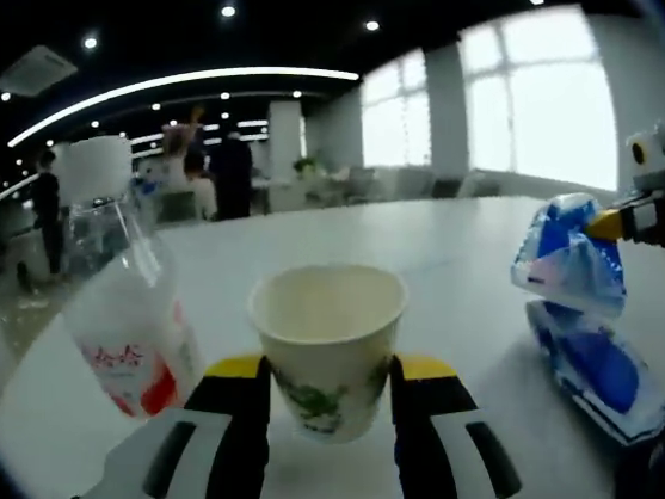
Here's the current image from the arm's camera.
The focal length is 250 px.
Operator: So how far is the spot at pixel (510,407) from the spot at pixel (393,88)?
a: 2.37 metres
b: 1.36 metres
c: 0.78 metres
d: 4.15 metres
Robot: d
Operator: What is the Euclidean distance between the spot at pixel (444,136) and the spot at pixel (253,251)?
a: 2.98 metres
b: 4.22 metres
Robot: a
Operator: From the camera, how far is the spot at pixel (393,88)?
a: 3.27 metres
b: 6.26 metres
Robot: a
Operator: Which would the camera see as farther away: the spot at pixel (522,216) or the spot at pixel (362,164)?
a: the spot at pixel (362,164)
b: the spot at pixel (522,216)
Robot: a
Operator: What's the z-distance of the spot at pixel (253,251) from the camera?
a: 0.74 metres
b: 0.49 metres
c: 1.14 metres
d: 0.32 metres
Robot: b
